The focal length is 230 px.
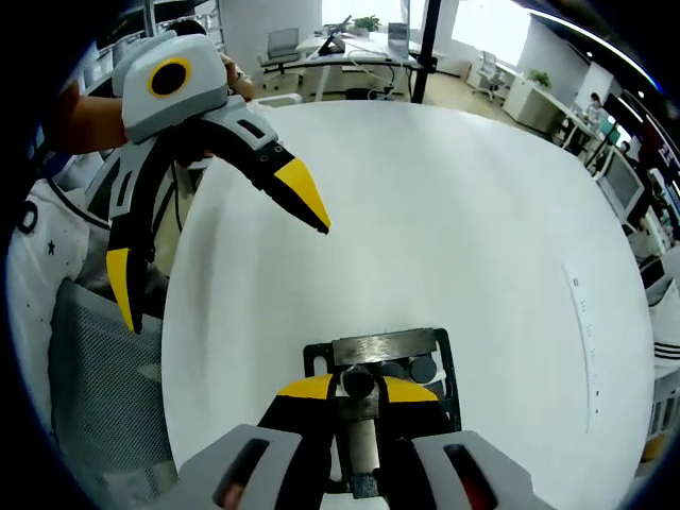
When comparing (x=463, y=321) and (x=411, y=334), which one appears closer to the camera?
(x=411, y=334)

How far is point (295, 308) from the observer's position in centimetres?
21.7

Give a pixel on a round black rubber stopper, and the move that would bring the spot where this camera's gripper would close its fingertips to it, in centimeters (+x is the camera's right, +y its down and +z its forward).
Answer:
(358, 380), offset (0.0, 0.2, -0.7)

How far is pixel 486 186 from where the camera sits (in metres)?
0.305

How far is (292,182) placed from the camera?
0.122 meters

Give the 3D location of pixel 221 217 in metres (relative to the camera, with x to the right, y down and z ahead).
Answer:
(-0.177, -0.071, 0.267)

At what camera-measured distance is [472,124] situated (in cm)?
40.7

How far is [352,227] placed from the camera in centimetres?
25.9

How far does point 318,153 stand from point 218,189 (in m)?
0.168

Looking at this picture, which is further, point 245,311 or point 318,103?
point 318,103

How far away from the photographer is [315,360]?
0.635 ft

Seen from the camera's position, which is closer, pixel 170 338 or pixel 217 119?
pixel 217 119

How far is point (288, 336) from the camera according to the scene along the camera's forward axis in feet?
0.674

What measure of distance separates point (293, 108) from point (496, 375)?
23.62 inches

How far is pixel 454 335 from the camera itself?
20.7 cm

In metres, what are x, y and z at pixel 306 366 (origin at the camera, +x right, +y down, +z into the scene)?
(-0.040, 0.088, 0.189)

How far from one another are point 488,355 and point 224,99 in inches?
13.05

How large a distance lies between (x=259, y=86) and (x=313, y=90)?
103.5cm
